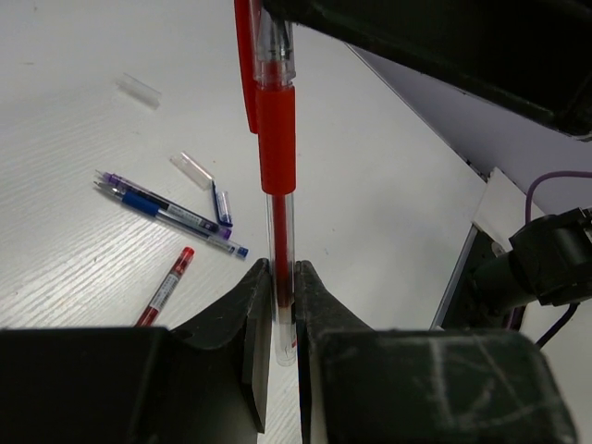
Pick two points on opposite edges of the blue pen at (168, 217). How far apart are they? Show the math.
Physical span ≈ 13.6 cm
Endpoints: (95, 182), (245, 255)
Apparent span = √((245 - 95)² + (255 - 182)²) = 167 px
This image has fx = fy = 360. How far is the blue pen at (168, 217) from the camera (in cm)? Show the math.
Depth = focal length · physical span / apparent span = 360 · 13.6 / 167 = 29.3 cm
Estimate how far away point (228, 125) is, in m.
0.397
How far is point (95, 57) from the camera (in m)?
0.355
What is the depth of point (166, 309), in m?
0.273
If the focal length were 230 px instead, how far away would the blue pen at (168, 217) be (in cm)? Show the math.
Depth = focal length · physical span / apparent span = 230 · 13.6 / 167 = 18.7 cm
